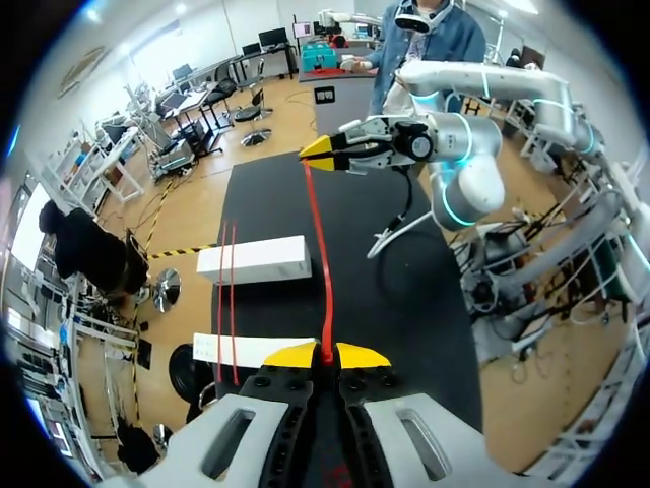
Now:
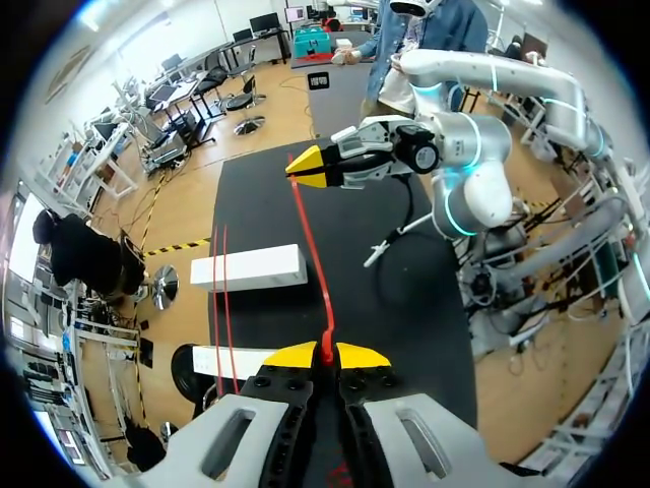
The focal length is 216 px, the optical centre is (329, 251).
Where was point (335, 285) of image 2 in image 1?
[338, 281]
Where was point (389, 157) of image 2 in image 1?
[389, 147]
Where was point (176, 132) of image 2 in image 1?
[184, 140]
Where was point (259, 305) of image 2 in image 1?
[263, 298]
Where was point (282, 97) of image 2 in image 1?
[289, 111]
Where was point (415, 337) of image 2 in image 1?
[418, 330]
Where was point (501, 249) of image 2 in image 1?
[501, 256]
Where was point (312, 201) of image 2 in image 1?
[318, 202]
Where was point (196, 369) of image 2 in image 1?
[196, 357]
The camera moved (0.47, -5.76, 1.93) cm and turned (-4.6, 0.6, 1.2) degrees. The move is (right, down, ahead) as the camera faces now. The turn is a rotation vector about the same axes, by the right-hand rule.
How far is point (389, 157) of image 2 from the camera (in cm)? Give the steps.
Same point in image 1: (389, 147)
Lens distortion: too large to triangulate
Depth by eye ≈ 24.6 cm
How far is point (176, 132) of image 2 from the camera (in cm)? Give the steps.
Same point in image 1: (184, 140)
Lens distortion: too large to triangulate
Depth by eye ≈ 171.0 cm
